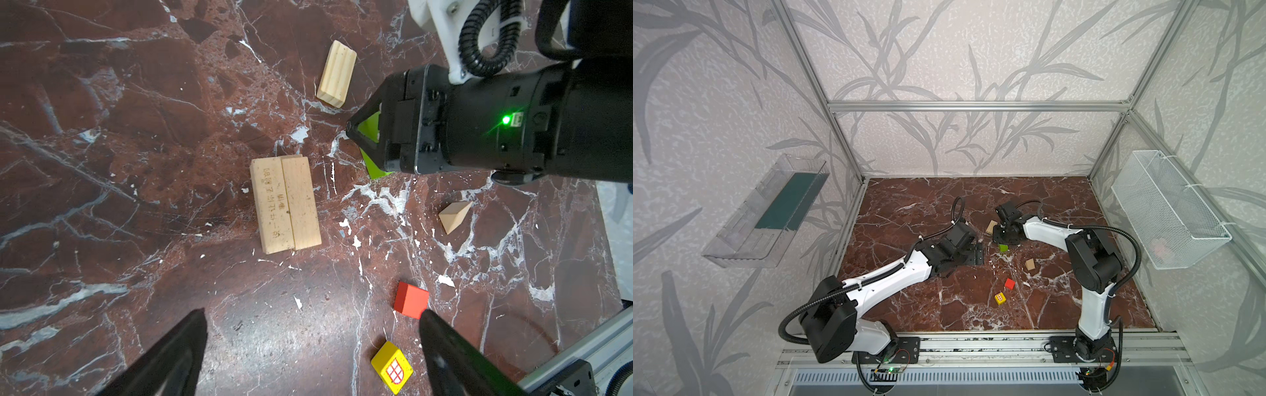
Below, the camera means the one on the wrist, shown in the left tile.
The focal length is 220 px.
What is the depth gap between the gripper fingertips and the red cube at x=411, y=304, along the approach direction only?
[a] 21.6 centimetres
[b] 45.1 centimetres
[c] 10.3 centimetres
c
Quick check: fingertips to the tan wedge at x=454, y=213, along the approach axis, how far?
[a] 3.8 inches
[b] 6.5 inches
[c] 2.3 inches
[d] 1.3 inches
b
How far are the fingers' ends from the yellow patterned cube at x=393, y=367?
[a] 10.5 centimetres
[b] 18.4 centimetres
b
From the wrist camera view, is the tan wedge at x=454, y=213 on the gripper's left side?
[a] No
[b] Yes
a
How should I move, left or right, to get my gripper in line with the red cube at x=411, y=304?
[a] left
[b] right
b
